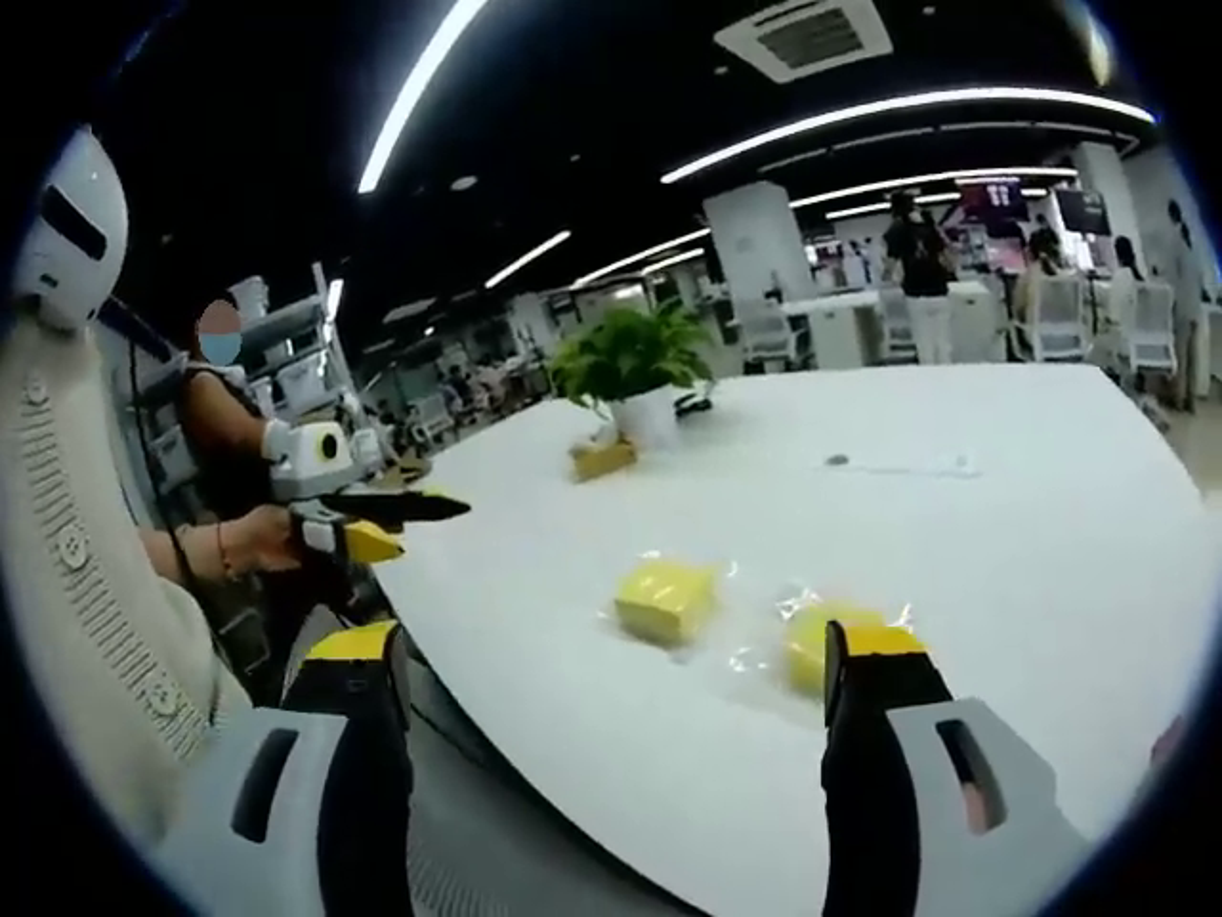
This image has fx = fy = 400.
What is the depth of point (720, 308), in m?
5.25
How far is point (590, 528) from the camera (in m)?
0.64
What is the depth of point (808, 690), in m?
0.25
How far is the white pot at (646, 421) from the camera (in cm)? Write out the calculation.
Actual size ~ 12.3 cm
Edges: (621, 431), (674, 414)
Size in the image = sqrt((674 - 621)**2 + (431 - 414)**2) = 56 px
Depth = focal length * actual size / size in the image = 400 * 12.3 / 56 = 87.9 cm
